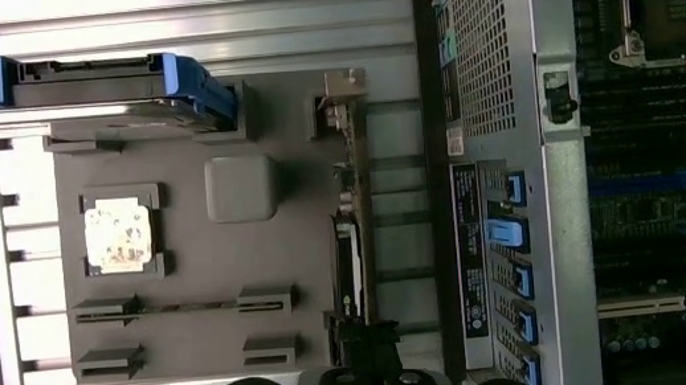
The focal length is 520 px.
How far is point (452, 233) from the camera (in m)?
0.357
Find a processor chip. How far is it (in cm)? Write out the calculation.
Pixel: (119, 238)
Endpoints: (115, 199), (122, 272)
Size in pixels = sqrt((122 - 115)^2 + (272 - 199)^2) = 73 px
Real size ≈ 5.0 cm
Depth = focal length * real size / size in pixels = 520 * 5.0 / 73 = 35.6 cm
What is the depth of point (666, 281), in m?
0.356
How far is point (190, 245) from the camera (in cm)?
36.3
